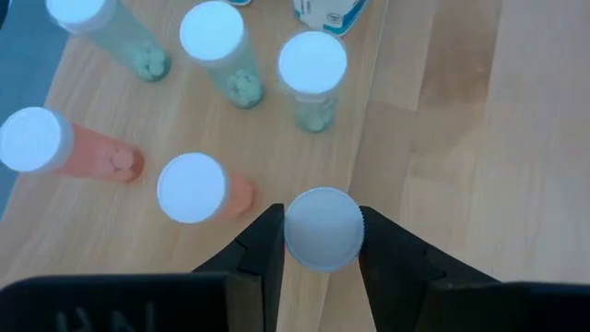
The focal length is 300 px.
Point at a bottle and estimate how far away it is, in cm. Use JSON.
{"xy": [214, 31], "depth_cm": 11.7}
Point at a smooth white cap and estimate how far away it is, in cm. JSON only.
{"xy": [194, 183], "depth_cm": 10.9}
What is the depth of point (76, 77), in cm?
18.6
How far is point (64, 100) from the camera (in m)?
0.18
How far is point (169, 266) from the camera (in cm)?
16.7
